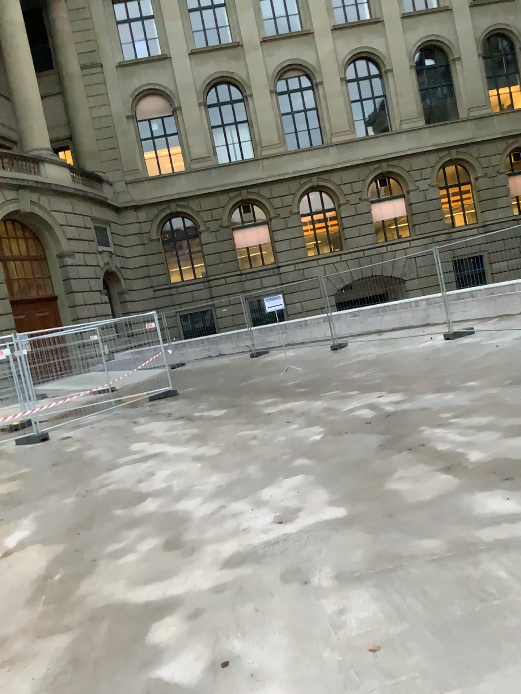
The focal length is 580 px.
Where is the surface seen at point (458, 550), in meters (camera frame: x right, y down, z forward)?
(1.02, 1.08, 2.95)

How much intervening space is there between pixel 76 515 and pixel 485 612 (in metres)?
3.63

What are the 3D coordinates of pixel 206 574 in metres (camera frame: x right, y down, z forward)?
(-0.30, 1.34, 3.28)

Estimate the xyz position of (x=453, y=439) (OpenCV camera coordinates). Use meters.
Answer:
(1.67, 0.86, 4.97)

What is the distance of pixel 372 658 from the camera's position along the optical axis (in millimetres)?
2215

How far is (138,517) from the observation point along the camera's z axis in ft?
15.0

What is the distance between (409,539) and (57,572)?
7.52 feet

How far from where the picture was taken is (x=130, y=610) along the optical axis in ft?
10.0

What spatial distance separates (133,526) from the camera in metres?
4.40

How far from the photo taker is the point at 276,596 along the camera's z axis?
2.85m

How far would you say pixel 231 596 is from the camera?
116 inches

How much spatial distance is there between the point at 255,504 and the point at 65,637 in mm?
1753

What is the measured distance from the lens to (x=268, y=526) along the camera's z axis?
3857 millimetres

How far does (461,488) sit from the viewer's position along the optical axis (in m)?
3.81

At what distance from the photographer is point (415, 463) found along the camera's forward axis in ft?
14.9
